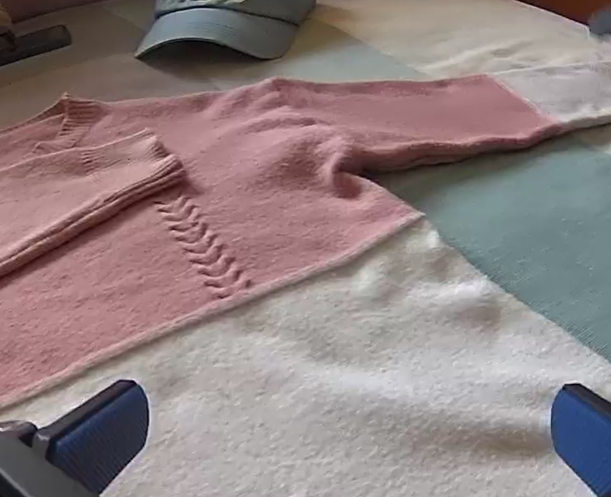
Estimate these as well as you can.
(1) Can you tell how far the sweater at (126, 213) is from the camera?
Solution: Roughly 34.5cm from the viewpoint.
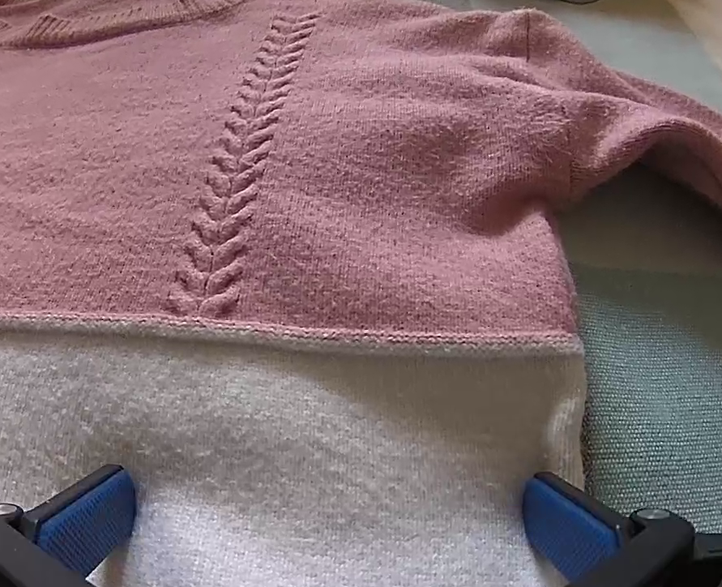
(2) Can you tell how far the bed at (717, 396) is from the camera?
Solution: Roughly 16.2cm from the viewpoint.
